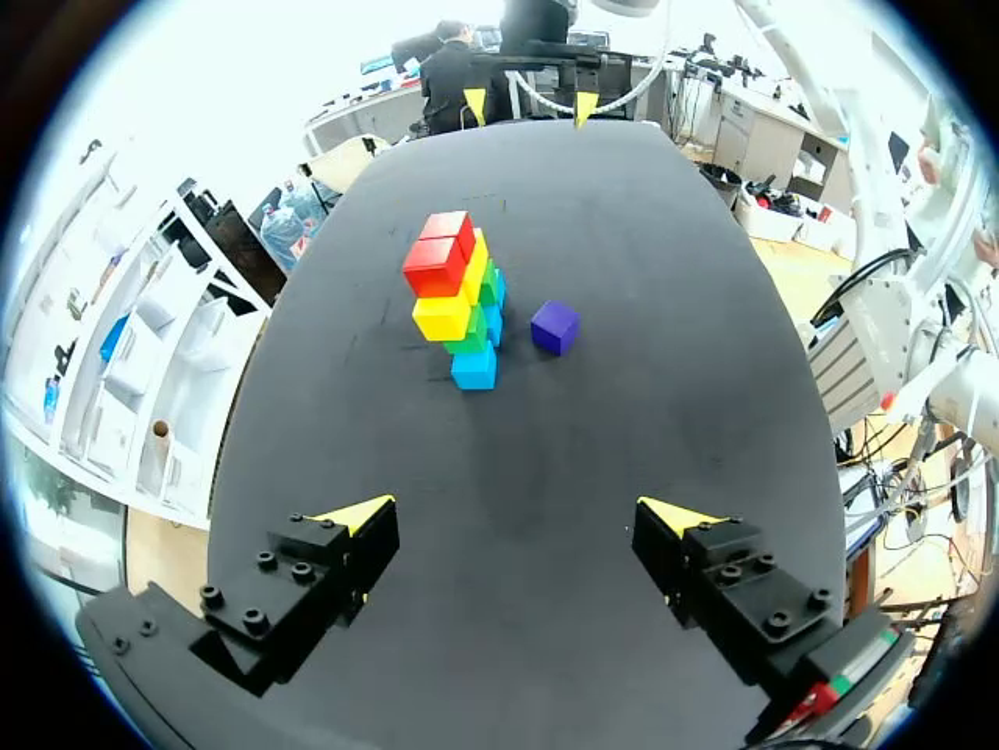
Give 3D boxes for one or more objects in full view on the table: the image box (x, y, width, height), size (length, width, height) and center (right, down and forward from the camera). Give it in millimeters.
blue cube: [451, 342, 47, 49]; [32, 28, 31]; [-18, -5, 274] mm
purple cube: [531, 300, 50, 56]; [37, 34, 30]; [50, -38, 280] mm

